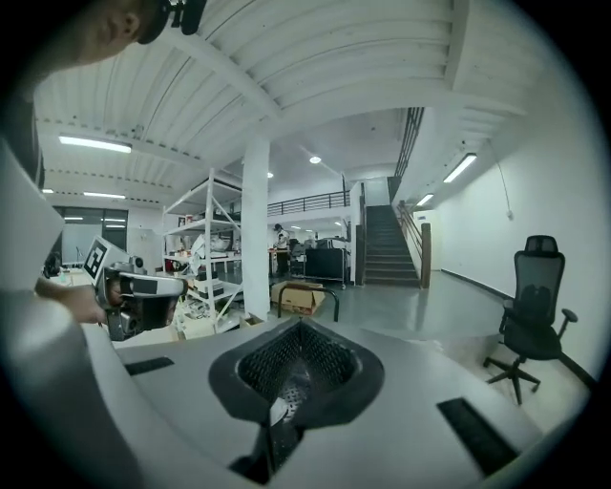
Input: The point at (375, 230) is how far from the camera? Round it. Tell me briefly.
Output: About 4.6 m.
Input: How much distance separates the camera from the cart handle near (306, 287)? Round it. Answer in a sentence.
Output: I'd estimate 1.1 m.
Input: hey which is further back, the point at (313, 185) or the point at (221, 203)
Answer in a sentence.
Output: That's the point at (313, 185).
Input: Does the point at (179, 172) lie beyond 2 m of the camera?
Output: Yes
Input: Roughly how far is the point at (375, 230) from the cart handle near (306, 287) in the actual scene? Round it. Tell me briefly.
Output: About 4.4 m.
Input: Please tell me the depth of the point at (316, 157) as seen from the camera. Round it. Tell me briefly.
Output: Close to 6.0 m.
Input: The point at (416, 288) and the point at (393, 333): which of them is farther from the lens? Tell me briefly.
Output: Looks like the point at (416, 288).
Input: The point at (416, 288) from the point at (179, 172), distance? Round it. Answer in a sentence.
Output: My estimate is 5.6 m.
